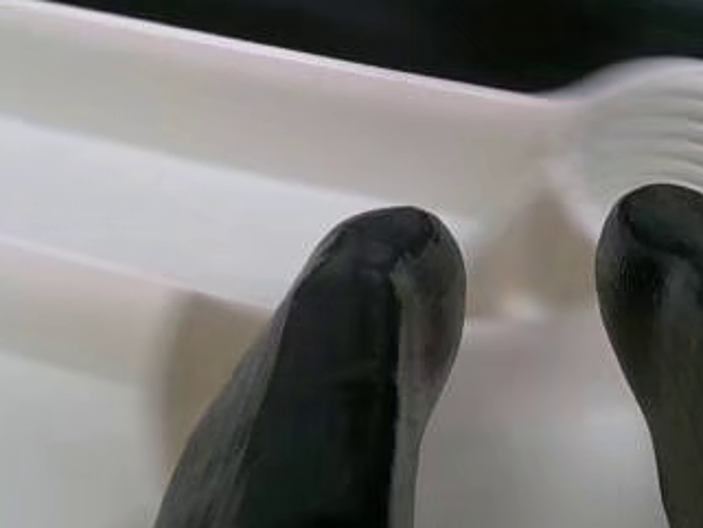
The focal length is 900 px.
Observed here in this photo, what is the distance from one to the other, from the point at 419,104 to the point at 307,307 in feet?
0.281

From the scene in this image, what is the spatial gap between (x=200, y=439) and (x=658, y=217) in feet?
0.157

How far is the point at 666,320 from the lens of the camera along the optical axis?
77 millimetres

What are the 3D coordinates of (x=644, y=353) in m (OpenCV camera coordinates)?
(0.028, 0.009, 0.085)

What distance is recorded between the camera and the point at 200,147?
17.1cm

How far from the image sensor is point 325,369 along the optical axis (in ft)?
0.218

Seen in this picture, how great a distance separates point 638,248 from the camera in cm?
8.4

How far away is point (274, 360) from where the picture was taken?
2.74 inches

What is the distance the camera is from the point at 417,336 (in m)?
0.074

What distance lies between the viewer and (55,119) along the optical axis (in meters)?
0.182

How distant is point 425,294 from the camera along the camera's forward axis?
0.263 ft

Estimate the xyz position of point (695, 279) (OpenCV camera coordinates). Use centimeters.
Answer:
(2.8, 0.1, 7.2)

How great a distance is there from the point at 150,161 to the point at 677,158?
0.324 ft

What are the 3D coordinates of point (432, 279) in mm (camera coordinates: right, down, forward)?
(8, 1, 83)

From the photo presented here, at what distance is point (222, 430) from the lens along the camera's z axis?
6.6cm
